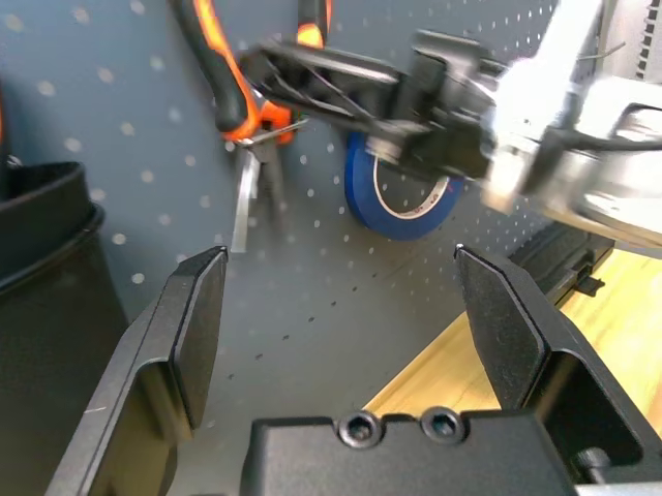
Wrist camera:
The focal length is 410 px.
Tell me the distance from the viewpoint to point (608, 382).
roughly 7.4 centimetres
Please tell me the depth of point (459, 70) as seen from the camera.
roughly 16.9 centimetres
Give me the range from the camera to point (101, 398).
roughly 7.0 centimetres
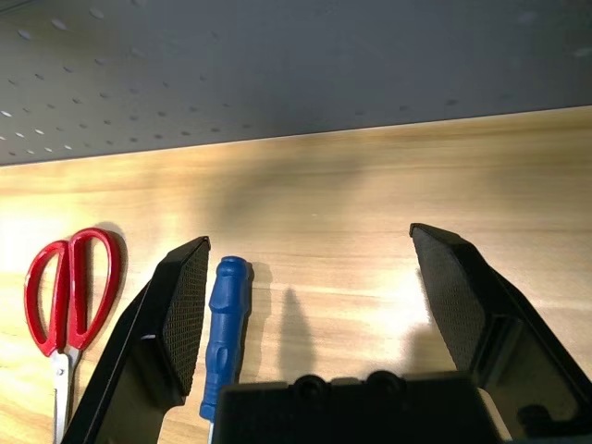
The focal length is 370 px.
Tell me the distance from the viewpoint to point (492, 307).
roughly 8.3 centimetres
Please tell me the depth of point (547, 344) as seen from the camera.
roughly 7.2 centimetres
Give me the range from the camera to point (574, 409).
roughly 6.5 centimetres
